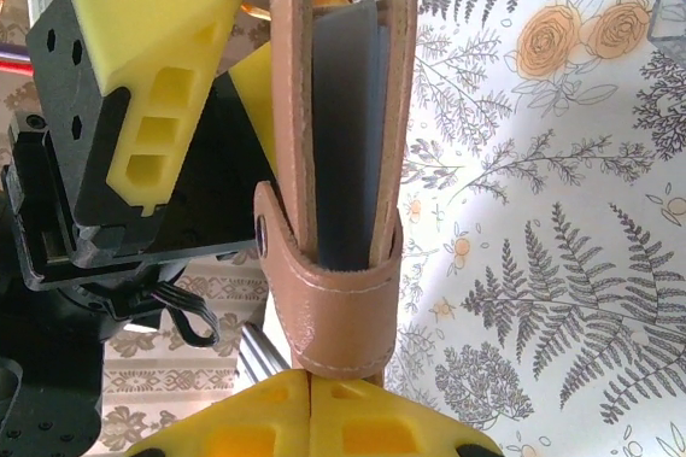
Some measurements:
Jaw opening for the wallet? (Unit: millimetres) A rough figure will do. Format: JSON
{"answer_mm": 21}
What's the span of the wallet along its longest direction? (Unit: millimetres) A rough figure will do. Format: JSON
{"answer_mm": 63}
